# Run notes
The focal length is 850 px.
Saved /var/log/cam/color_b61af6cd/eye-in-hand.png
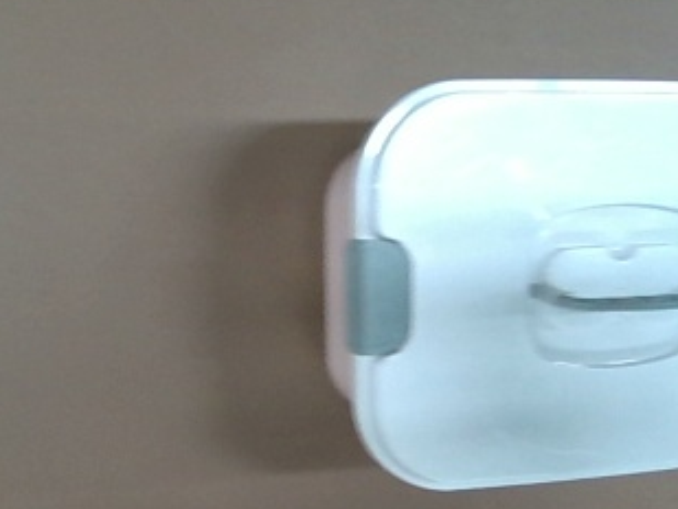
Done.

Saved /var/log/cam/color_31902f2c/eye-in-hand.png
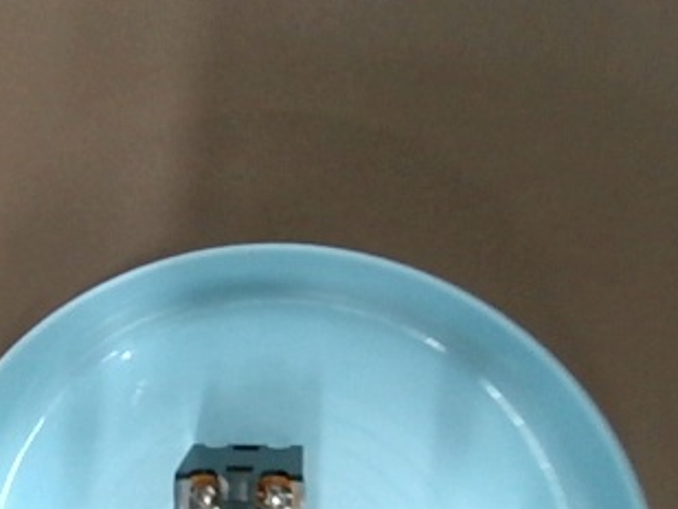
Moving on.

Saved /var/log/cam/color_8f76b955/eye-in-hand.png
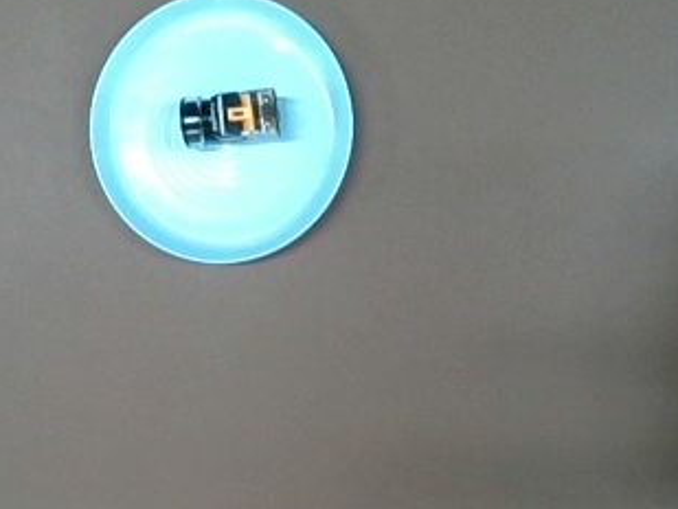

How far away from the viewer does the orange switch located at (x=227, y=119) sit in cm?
Roughly 58.6 cm from the viewpoint.

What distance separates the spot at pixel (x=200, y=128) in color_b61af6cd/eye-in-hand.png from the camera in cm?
60.3 cm, roughly.

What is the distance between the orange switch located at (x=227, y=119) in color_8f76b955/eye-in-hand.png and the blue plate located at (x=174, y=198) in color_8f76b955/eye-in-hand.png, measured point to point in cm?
It comes to 7.3 cm.

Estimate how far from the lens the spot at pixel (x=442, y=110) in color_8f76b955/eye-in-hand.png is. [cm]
Maybe 62.3 cm.

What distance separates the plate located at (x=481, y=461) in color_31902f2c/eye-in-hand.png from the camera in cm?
Its depth is about 21.5 cm.

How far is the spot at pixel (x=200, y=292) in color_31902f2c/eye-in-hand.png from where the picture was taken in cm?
The spot at pixel (x=200, y=292) in color_31902f2c/eye-in-hand.png sits about 21.0 cm away.

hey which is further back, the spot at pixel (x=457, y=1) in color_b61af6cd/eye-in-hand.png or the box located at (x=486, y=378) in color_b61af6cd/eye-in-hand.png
It's the spot at pixel (x=457, y=1) in color_b61af6cd/eye-in-hand.png.

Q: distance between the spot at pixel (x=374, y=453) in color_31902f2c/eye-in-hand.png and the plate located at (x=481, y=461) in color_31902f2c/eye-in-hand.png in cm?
Somewhere around 2.7 cm.

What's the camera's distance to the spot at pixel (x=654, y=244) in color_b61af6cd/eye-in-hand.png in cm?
About 54.3 cm.

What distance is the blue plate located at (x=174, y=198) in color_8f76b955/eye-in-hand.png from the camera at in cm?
That's 61.7 cm.

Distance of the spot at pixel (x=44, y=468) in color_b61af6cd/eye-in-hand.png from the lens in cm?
I'd say 57.4 cm.

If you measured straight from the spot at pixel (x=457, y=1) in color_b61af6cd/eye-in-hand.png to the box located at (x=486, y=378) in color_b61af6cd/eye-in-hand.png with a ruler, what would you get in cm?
Straight line: 29.9 cm.

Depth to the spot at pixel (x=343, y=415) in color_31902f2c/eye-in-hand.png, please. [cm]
I'd say 21.5 cm.

